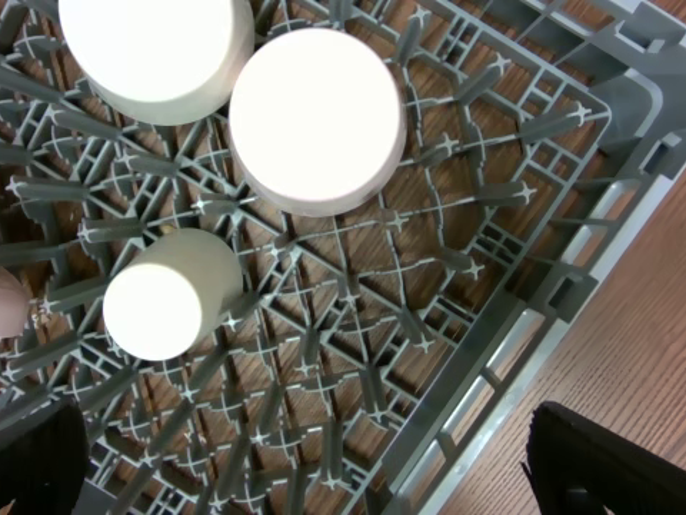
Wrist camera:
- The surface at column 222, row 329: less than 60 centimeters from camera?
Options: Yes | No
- Yes
